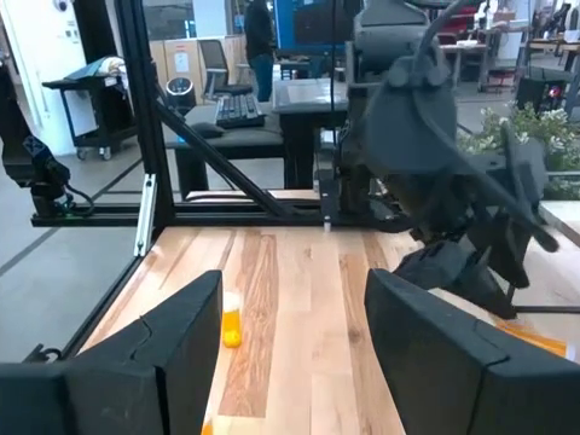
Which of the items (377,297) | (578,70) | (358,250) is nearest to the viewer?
(377,297)

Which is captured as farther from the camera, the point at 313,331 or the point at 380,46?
the point at 313,331

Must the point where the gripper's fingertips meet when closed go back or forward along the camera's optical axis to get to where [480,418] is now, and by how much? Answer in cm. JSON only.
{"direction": "back", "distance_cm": 4.6}

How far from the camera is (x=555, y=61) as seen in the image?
185.53 inches

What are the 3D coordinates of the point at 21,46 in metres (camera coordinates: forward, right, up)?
(3.292, -2.407, 1.534)

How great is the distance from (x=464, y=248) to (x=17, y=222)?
3.158 meters

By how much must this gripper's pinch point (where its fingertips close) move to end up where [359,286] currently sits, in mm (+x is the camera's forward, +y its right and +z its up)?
(449, 95, -78)

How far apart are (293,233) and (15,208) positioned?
3.092m

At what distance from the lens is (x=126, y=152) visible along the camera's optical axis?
387.4cm

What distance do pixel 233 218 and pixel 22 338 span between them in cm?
148.1

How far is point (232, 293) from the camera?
0.548m

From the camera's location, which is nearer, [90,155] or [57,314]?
[57,314]

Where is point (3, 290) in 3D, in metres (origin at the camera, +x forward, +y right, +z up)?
(1.936, -1.520, -0.387)

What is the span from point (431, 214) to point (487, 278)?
6.8 centimetres

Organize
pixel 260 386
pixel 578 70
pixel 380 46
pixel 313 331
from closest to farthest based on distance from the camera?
pixel 380 46
pixel 260 386
pixel 313 331
pixel 578 70

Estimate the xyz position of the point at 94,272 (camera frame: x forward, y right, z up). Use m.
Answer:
(2.090, -1.087, -0.306)

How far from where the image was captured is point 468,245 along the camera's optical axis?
31.3cm

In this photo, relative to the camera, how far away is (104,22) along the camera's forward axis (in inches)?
140.99

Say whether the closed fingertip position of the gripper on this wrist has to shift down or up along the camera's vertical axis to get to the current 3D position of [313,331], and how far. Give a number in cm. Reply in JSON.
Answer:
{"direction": "down", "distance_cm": 11.9}

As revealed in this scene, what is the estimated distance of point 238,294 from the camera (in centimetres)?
54.5

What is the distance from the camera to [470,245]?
31.5 centimetres

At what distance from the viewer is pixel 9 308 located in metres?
1.802

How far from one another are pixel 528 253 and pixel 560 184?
0.564 ft

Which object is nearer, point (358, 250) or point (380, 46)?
point (380, 46)

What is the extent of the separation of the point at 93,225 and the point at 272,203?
364mm

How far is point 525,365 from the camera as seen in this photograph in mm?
61

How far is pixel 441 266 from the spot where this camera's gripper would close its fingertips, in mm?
211
